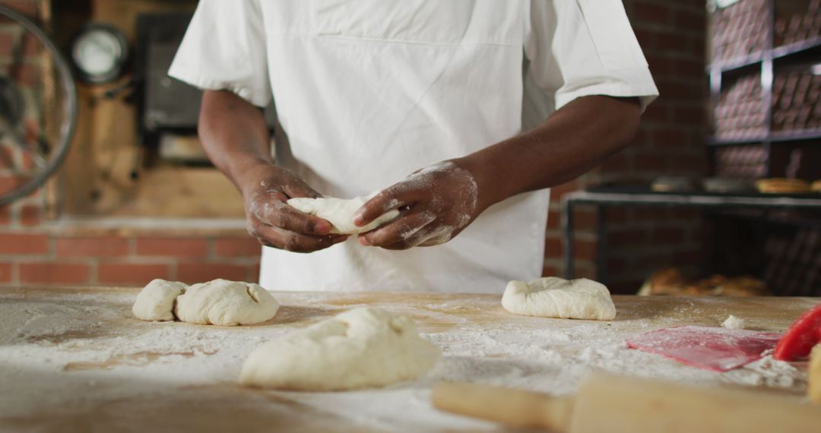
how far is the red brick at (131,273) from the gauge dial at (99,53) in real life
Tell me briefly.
It's about 0.59 metres.
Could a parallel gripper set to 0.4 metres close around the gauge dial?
Yes.
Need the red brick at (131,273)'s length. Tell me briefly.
close to 0.19 metres
